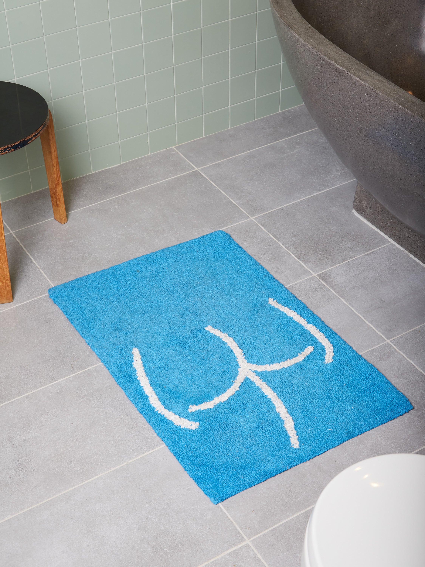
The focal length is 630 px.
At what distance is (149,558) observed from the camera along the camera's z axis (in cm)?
130

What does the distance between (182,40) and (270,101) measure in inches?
20.2

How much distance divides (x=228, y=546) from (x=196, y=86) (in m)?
1.71

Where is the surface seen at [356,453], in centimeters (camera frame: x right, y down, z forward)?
(34, 40, 148)

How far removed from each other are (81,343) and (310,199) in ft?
3.22

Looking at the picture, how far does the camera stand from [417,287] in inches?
75.0

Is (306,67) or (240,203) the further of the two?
(240,203)

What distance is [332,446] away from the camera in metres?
1.49

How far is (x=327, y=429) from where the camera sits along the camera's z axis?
1.53 meters

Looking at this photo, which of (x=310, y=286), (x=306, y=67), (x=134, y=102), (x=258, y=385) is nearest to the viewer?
(x=306, y=67)

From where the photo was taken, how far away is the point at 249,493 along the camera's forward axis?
4.63 feet

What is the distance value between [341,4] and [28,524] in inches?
56.1

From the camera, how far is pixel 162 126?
2.44 metres

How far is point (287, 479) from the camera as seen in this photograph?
1.44 metres

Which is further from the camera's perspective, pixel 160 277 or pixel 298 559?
pixel 160 277

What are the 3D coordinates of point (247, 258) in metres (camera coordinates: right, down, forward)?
(0.11, -0.08, 2.01)

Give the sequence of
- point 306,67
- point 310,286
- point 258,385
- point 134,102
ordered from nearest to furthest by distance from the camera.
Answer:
point 306,67
point 258,385
point 310,286
point 134,102

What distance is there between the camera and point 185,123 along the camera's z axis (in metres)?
2.48

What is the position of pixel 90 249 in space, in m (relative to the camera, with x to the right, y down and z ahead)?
(-0.40, -0.11, 2.06)

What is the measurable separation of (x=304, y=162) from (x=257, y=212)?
0.37 m

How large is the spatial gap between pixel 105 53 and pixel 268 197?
746 mm

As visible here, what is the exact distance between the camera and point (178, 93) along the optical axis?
7.86ft

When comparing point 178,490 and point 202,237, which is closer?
point 178,490
